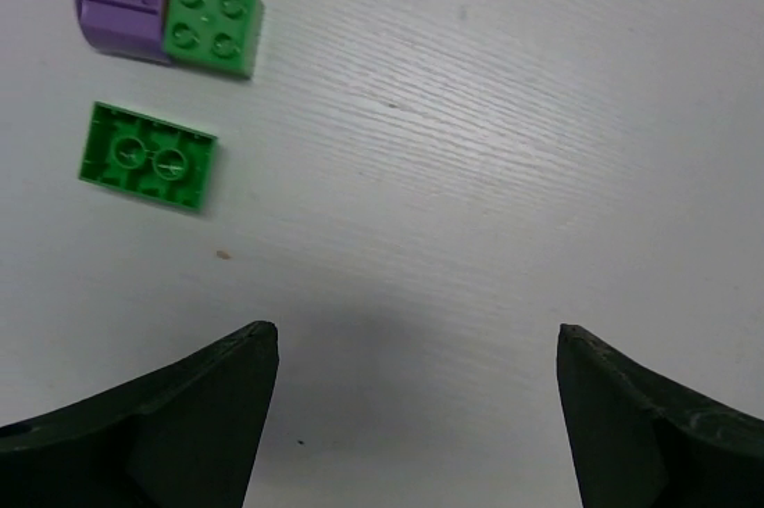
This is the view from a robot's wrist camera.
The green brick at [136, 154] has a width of 32 millimetres.
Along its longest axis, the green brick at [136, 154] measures 48 millimetres.
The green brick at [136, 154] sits 220 millimetres from the camera.
